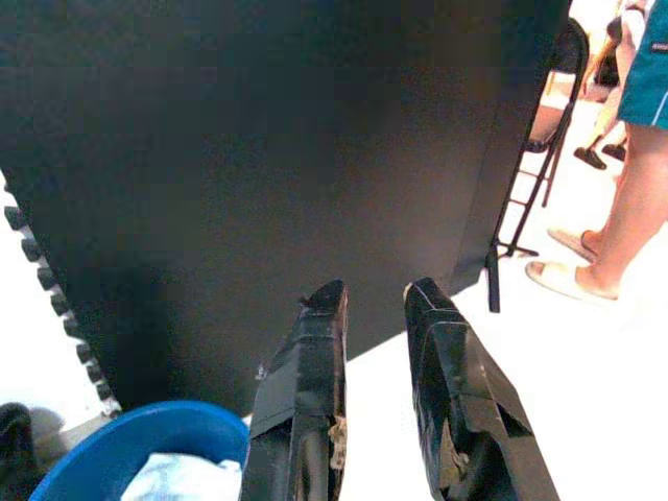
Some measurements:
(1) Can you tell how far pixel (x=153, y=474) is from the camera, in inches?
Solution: It's about 25.1 in away.
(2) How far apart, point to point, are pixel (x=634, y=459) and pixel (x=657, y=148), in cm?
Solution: Just about 65.5 cm.
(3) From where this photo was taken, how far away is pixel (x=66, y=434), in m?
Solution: Approximately 0.788 m.
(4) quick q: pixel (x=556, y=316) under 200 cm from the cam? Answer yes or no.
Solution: Yes
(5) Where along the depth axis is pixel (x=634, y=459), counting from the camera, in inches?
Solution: The depth is 33.2 in.
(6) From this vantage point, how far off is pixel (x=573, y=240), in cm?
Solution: Approximately 140.3 cm.
